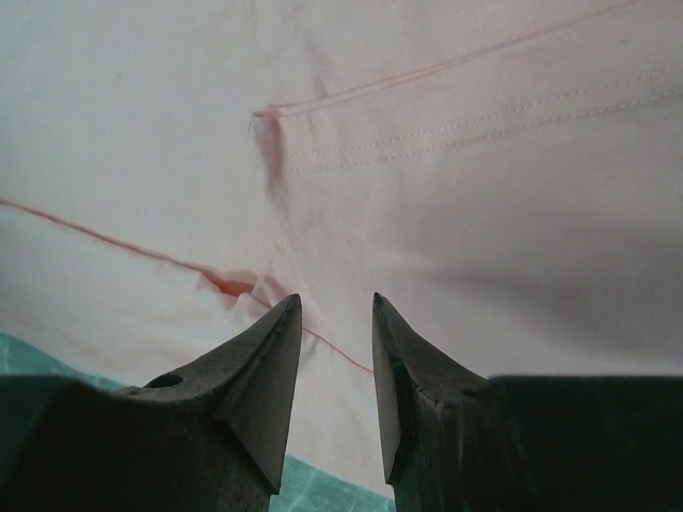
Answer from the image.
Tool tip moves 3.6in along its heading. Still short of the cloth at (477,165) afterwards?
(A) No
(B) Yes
A
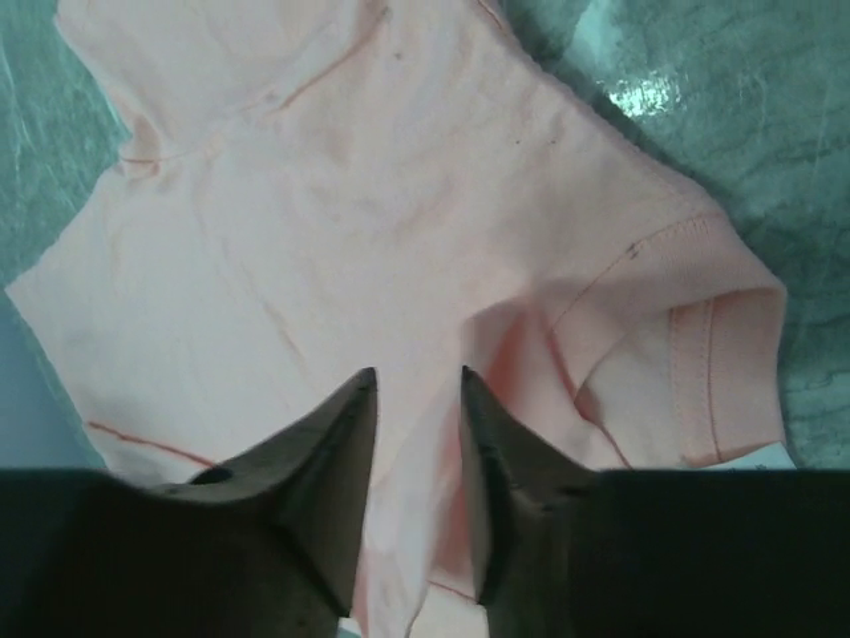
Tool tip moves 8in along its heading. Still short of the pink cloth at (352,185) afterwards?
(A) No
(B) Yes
A
